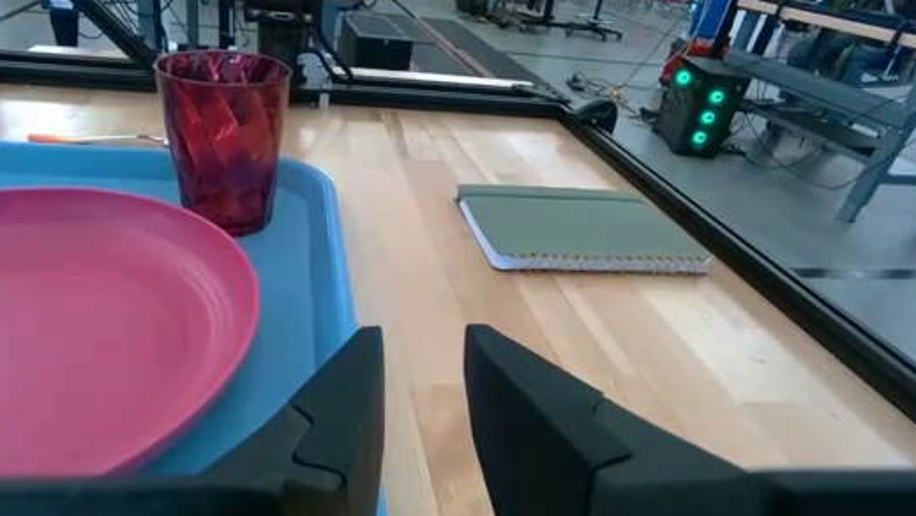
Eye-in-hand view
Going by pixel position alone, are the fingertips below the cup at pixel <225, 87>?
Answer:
yes
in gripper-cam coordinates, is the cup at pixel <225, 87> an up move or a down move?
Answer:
up
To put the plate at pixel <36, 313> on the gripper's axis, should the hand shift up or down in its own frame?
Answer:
down
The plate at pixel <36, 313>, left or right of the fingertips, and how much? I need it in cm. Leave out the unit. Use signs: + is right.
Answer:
-19.6
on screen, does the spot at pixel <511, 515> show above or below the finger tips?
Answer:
below
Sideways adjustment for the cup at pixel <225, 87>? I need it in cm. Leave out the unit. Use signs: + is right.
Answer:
-10.3
